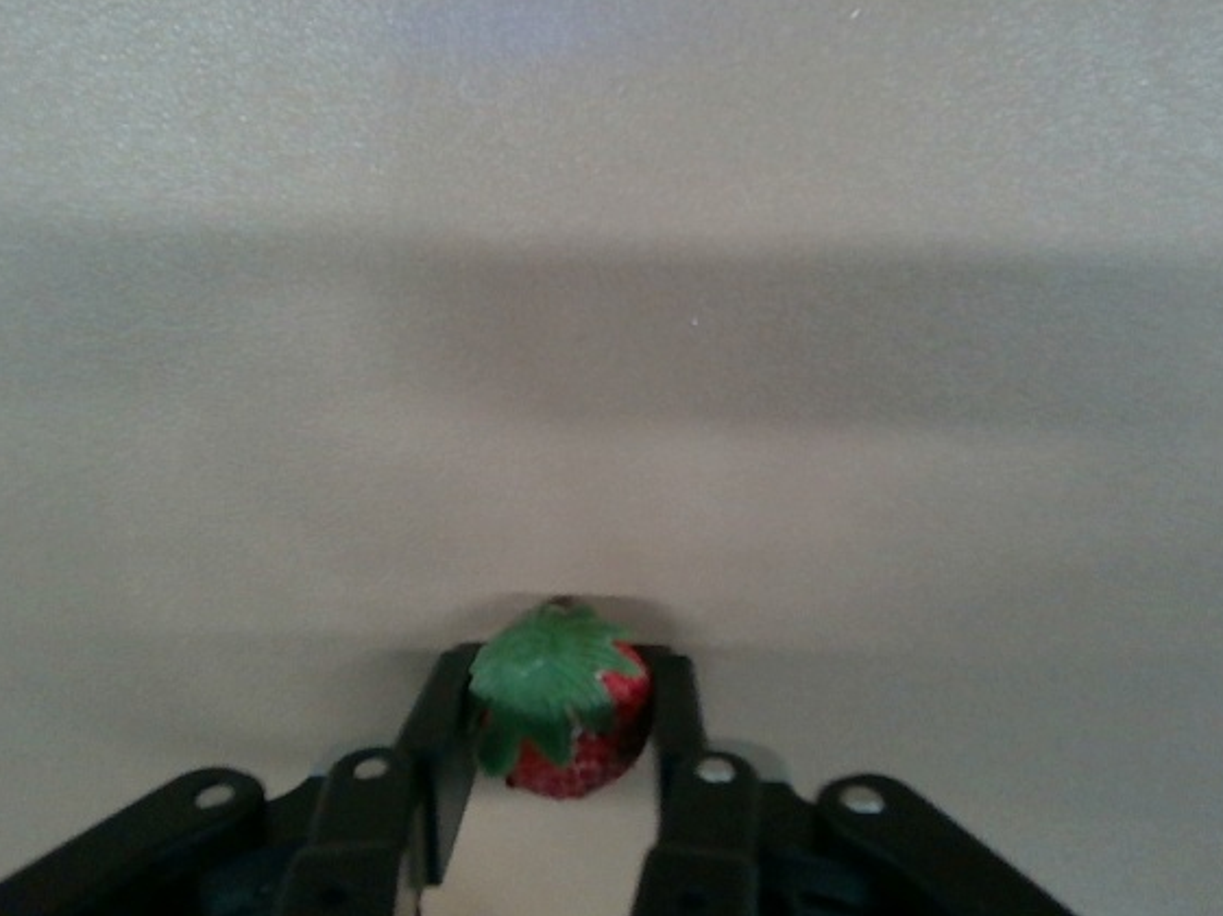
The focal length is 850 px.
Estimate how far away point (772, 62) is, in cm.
13.0
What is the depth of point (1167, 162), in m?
0.134
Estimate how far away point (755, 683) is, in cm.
15.7
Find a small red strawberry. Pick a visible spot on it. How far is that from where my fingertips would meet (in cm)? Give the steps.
Where the fingertips would meet: at (569, 705), depth ≈ 16.4 cm
Small red strawberry: at (563, 690), depth ≈ 13.6 cm
Ahead = object depth − fingertip depth = 13.6 − 16.4 = -2.8 cm
Right of the fingertips ≈ 0.1 cm
Down from the fingertips ≈ -1.3 cm
Straight-line distance = √(ahead² + right² + down²) = √((-2.8)² + 0.1² + (-1.3)²) = 3.1 cm
